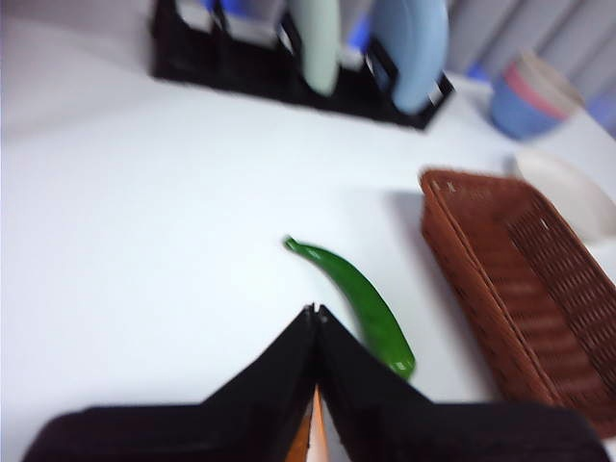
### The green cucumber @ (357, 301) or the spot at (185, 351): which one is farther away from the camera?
Looking at the green cucumber @ (357, 301) and the spot at (185, 351), the one further back is the green cucumber @ (357, 301).

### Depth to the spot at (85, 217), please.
The spot at (85, 217) is at a depth of 34.9 cm.

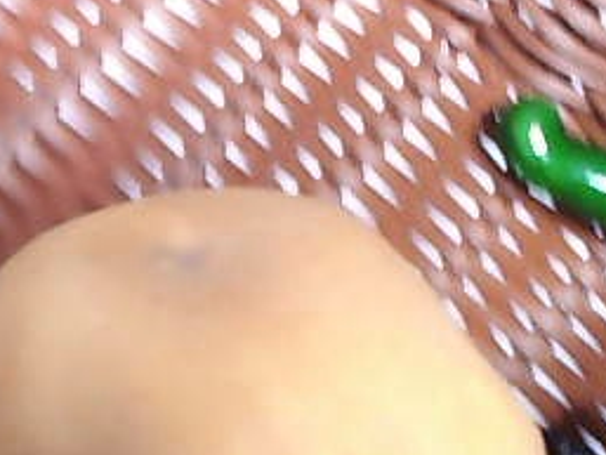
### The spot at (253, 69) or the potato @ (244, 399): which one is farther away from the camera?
Looking at the spot at (253, 69) and the potato @ (244, 399), the one further back is the spot at (253, 69).

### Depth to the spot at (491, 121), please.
The spot at (491, 121) is at a depth of 20.5 cm.

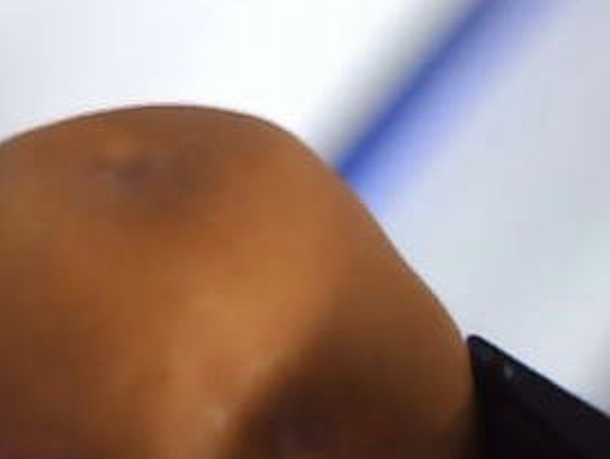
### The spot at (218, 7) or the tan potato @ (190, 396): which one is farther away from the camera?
Looking at the spot at (218, 7) and the tan potato @ (190, 396), the one further back is the spot at (218, 7).

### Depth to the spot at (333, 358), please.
The spot at (333, 358) is at a depth of 10.1 cm.

